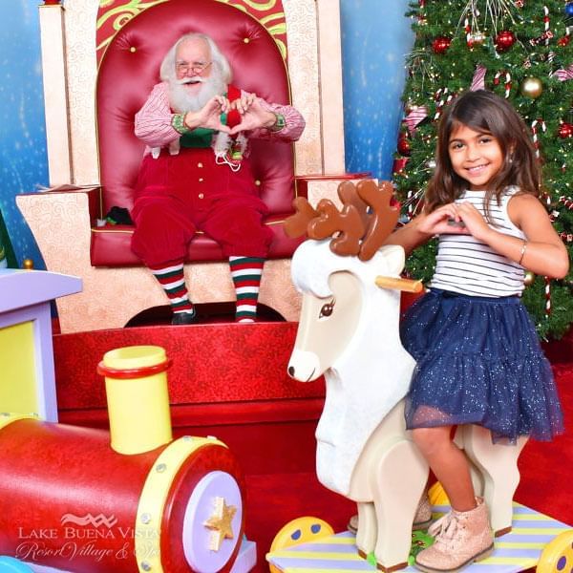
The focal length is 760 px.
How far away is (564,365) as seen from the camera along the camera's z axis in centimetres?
310

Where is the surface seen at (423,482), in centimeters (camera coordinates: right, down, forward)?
(27, 38, 147)

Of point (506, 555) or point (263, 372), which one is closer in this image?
point (506, 555)

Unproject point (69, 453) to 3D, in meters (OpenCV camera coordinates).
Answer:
(-0.41, 0.31, 1.42)

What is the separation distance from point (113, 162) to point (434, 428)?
1999mm

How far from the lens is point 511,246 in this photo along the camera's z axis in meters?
1.40

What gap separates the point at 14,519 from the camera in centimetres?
139

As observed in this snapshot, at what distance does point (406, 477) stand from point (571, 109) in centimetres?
202

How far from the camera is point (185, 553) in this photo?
1.31 m

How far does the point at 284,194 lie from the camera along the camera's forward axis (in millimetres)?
2984

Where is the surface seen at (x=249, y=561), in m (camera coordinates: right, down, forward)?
(-0.07, 0.54, 1.50)

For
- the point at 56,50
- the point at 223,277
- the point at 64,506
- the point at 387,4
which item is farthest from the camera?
the point at 387,4

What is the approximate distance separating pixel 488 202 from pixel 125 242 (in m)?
1.32

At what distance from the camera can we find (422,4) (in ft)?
10.3

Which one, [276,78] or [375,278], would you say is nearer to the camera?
[375,278]

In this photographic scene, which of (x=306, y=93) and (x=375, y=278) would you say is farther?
(x=306, y=93)

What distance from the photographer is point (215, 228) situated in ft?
8.02

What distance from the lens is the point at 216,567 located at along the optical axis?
137 cm

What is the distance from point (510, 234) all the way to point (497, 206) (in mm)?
63

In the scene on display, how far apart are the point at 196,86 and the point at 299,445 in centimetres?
134

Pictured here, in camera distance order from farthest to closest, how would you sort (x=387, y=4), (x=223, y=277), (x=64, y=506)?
1. (x=387, y=4)
2. (x=223, y=277)
3. (x=64, y=506)

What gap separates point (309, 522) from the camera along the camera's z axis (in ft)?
5.23

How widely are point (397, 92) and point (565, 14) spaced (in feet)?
3.02
